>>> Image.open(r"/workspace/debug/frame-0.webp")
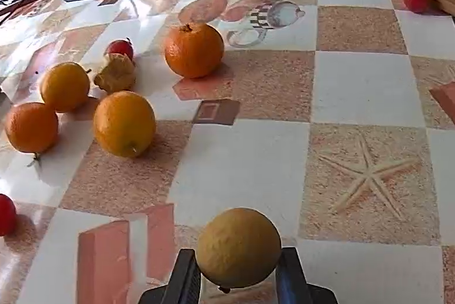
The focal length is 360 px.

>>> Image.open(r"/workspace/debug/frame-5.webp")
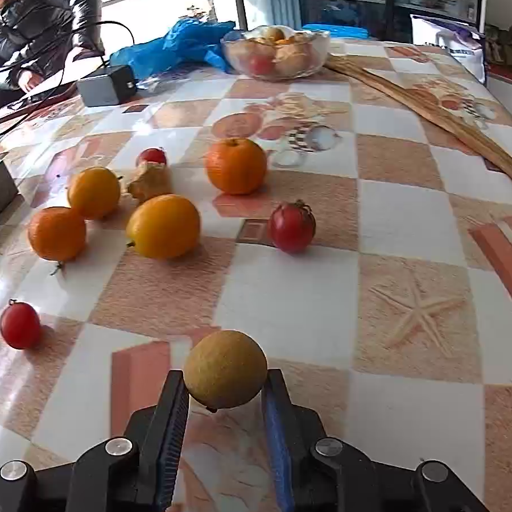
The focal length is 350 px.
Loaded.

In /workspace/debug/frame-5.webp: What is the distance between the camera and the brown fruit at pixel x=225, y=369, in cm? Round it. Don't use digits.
Ten centimetres.
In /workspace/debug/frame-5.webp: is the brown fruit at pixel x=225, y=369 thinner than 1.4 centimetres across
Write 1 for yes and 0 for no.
0
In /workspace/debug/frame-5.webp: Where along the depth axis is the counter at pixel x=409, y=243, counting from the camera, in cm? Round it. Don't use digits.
Seventeen centimetres.
